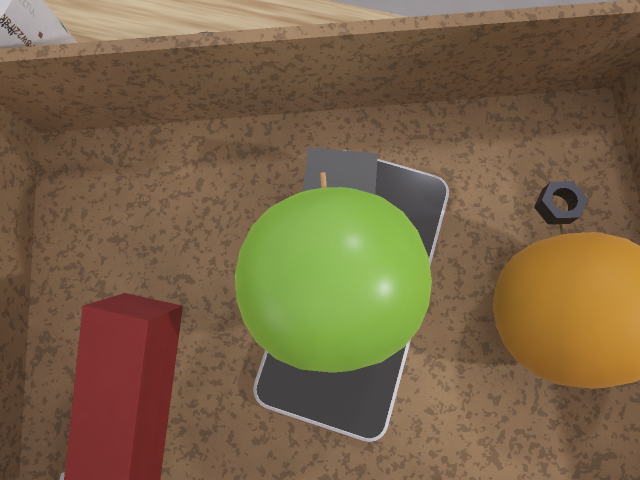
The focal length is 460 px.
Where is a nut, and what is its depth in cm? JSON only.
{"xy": [568, 194], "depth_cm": 23.1}
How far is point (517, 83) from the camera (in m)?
0.280
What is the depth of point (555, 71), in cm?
27.1
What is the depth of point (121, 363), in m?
0.191
